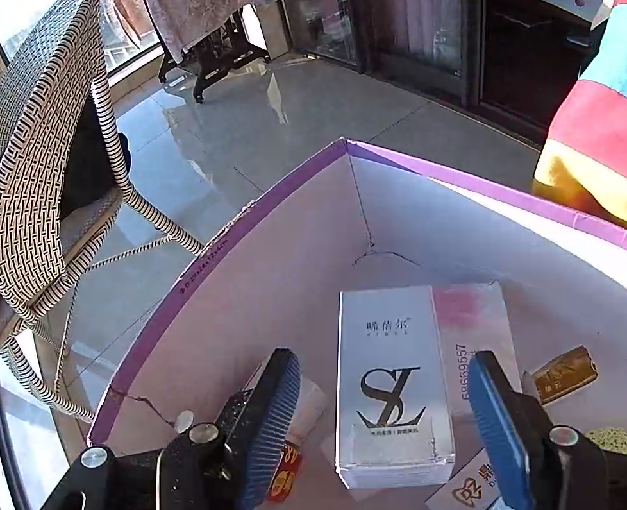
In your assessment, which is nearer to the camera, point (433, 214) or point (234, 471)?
point (234, 471)

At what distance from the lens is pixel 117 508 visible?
0.201ft

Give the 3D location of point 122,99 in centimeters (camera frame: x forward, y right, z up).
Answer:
(188.8, -108.5, 83.6)

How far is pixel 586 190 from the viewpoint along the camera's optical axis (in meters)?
0.167

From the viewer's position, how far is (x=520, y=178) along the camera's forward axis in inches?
36.40

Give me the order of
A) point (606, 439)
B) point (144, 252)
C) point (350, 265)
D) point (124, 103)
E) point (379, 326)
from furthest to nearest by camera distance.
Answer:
1. point (124, 103)
2. point (144, 252)
3. point (350, 265)
4. point (606, 439)
5. point (379, 326)

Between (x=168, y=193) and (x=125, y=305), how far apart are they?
40.4cm

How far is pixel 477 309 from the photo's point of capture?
23.6 centimetres

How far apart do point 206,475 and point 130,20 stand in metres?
2.241

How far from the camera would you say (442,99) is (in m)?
1.167

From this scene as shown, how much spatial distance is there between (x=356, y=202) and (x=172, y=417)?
0.192m

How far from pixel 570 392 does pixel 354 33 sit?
1.336 meters

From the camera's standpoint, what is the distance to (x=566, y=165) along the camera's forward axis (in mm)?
168

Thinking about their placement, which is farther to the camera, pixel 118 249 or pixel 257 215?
pixel 118 249

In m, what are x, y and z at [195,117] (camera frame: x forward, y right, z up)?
(1.497, -0.497, 0.550)

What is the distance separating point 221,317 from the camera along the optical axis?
0.234 metres

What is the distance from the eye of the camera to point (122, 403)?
184 mm

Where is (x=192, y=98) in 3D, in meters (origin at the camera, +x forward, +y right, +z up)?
(1.608, -0.557, 0.681)

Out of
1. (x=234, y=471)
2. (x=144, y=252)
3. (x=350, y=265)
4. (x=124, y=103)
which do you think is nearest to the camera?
(x=234, y=471)

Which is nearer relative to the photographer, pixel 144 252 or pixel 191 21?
pixel 144 252

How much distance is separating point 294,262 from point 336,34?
1.454m

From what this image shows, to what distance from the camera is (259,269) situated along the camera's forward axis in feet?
0.806

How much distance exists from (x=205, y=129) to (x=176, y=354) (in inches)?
53.13
